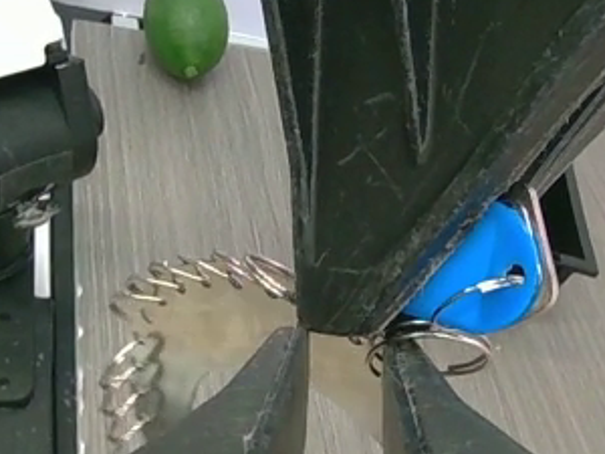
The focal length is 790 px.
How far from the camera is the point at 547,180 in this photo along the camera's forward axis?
128 mm

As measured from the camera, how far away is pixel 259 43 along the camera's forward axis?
0.689 meters

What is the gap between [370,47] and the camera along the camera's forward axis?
0.125 metres

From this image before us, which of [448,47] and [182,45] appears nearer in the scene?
[448,47]

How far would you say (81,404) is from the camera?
430mm

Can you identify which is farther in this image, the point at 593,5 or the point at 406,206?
the point at 406,206

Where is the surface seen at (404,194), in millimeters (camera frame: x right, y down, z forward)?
(16, -5, 123)

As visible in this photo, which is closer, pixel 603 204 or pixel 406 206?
pixel 406 206

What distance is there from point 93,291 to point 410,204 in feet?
1.254

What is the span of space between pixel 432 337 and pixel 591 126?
0.043 m

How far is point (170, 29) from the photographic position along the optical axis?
58.8 cm

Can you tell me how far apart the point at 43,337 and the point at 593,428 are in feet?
1.202

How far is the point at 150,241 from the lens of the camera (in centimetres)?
51.4

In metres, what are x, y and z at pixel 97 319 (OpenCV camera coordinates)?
(-0.118, 0.054, 0.465)

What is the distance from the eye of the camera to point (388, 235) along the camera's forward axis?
0.126 meters

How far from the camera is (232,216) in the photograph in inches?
21.64

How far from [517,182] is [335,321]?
38 millimetres

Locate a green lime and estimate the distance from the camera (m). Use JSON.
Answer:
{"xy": [190, 25], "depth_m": 0.587}
